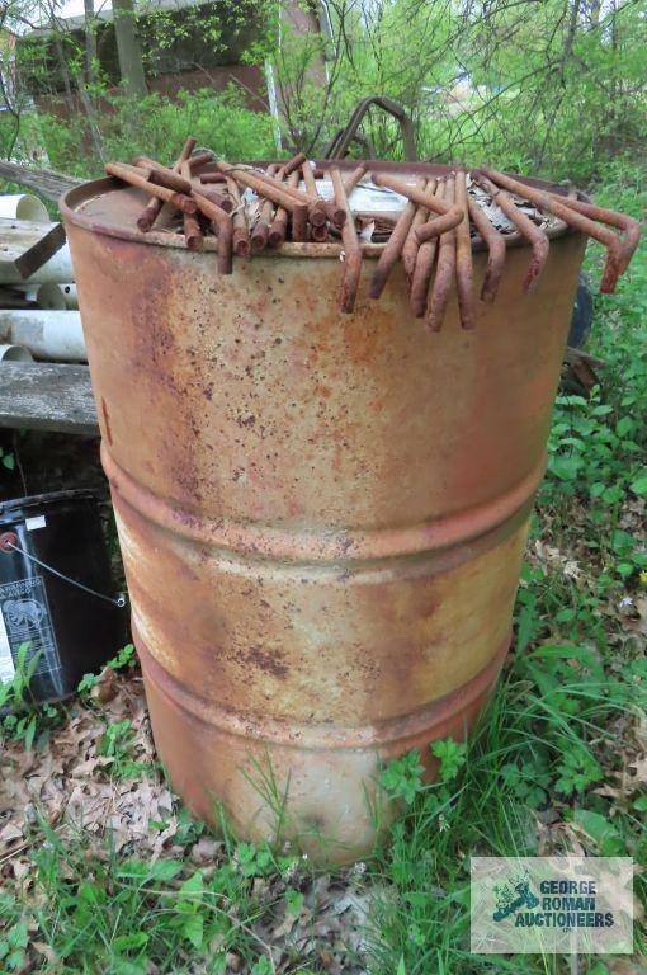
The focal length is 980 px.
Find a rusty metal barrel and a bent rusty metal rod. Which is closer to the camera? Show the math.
Rusty metal barrel: pixel (312, 509), depth ≈ 122.1 cm
Bent rusty metal rod: pixel (464, 258), depth ≈ 102.8 cm
Depths: 102.8 < 122.1
Answer: bent rusty metal rod
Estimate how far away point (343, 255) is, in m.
1.042
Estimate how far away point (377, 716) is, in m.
1.425
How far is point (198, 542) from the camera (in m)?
1.298
